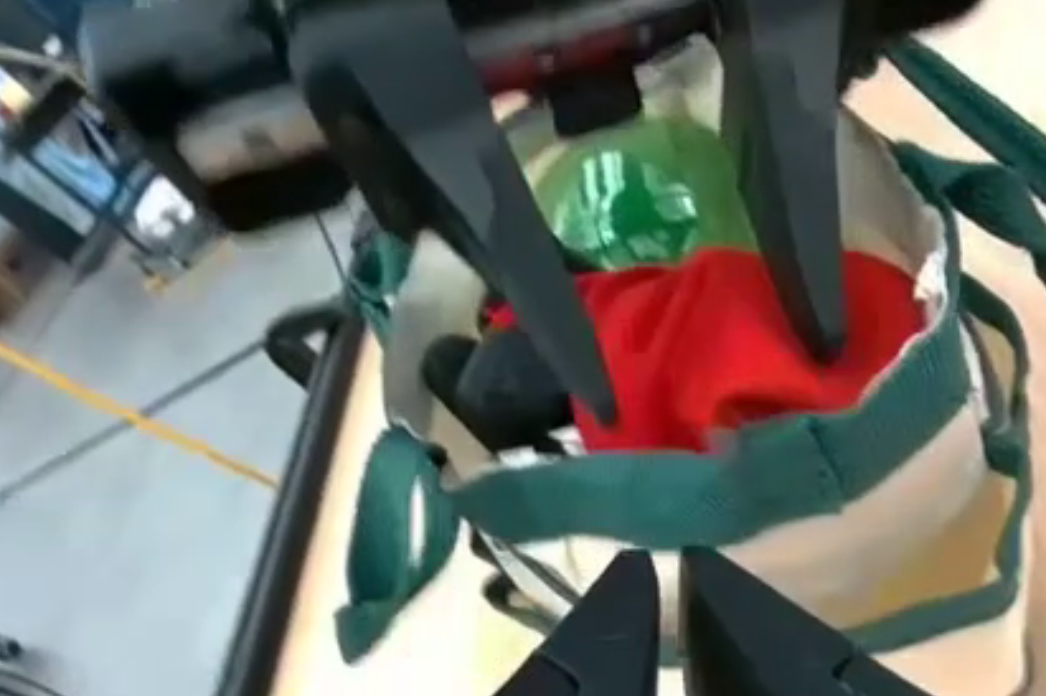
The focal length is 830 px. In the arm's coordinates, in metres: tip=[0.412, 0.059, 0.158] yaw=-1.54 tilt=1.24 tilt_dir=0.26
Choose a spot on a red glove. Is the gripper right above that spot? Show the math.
Red glove: pixel (714, 349)
Where the gripper would land: below the picture
Error right in the picture ≈ 0.011 m
Error up in the picture ≈ 0.052 m
Picture right, in the arm's axes = (cos(yaw), sin(yaw)) = (cos(-1.54), sin(-1.54)) = (0.031, -1.000)
Picture up, in the arm's axes = (-sin(yaw), cos(yaw)) = (1.000, 0.031)
Move = error right * picture right + error up * picture up = 0.011 * (0.031, -1.000) + 0.052 * (1.000, 0.031) = (0.052, -0.009) m
Target = tip + move = (0.412, 0.059) + (0.052, -0.009) = (0.464, 0.050) m
Length of the move = sqrt(0.052^2 + (-0.009)^2) = 0.053 m
Lined up (within 0.02 m)? 0.053 >= 0.02, so no
